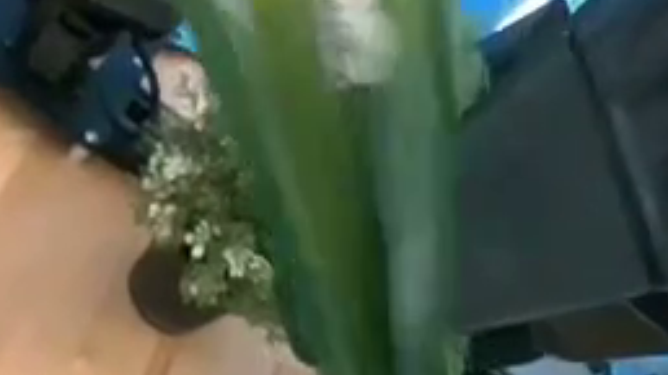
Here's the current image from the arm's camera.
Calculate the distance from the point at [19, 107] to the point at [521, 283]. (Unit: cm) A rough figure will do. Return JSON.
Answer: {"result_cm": 56}
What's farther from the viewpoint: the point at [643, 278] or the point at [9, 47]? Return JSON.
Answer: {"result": "point at [9, 47]"}
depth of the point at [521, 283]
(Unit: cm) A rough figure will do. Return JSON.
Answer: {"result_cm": 11}
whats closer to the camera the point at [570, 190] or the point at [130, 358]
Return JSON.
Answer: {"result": "point at [570, 190]"}
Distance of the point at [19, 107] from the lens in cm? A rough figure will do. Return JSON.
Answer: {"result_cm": 61}
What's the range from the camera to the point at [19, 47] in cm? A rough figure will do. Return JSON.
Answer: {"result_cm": 59}
